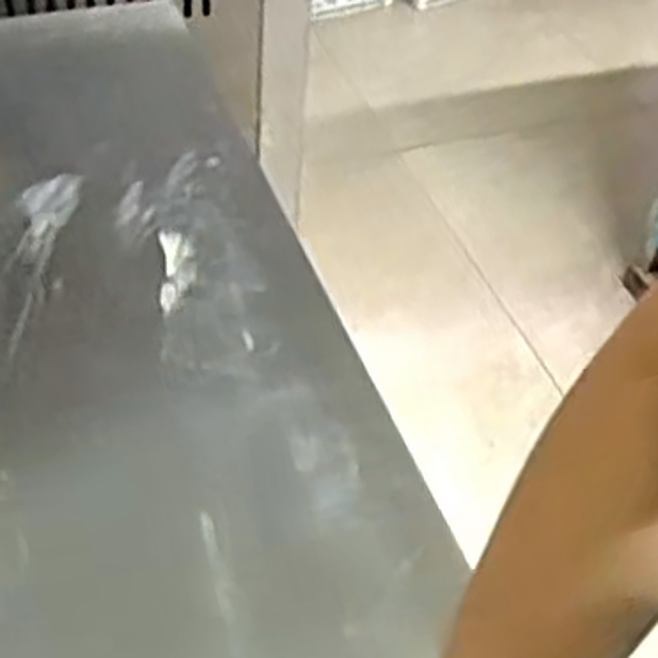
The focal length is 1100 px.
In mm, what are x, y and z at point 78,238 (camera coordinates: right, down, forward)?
(-171, -61, 751)

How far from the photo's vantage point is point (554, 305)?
2.006 m

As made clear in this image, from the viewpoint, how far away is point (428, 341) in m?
1.840

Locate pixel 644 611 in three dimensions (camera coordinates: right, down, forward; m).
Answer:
(0.115, 0.103, 0.398)

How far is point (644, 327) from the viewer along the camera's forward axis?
404 mm

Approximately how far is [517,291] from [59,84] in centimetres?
118.7

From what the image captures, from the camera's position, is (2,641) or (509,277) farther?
(509,277)

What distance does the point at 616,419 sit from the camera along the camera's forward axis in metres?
0.395

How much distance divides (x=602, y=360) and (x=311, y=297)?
1.120 feet

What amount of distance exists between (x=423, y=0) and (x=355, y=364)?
2.064 meters

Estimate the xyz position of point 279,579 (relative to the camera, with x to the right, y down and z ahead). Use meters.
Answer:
(-0.026, 0.135, 0.579)

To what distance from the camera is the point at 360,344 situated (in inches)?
70.30

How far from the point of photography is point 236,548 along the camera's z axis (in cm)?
58.3

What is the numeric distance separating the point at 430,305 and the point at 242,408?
4.160ft

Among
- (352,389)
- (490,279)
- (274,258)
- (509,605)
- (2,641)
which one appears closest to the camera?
(509,605)

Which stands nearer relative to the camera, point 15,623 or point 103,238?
point 15,623

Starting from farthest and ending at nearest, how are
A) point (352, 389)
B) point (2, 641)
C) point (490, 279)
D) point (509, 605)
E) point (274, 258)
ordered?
point (490, 279), point (274, 258), point (352, 389), point (2, 641), point (509, 605)

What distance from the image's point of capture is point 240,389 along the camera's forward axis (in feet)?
2.213

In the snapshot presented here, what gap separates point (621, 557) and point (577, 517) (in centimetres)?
2.1

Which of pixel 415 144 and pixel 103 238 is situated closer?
pixel 103 238

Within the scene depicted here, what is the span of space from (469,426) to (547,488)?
131.5 centimetres

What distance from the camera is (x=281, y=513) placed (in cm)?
60.2

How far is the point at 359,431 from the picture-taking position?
0.646 meters
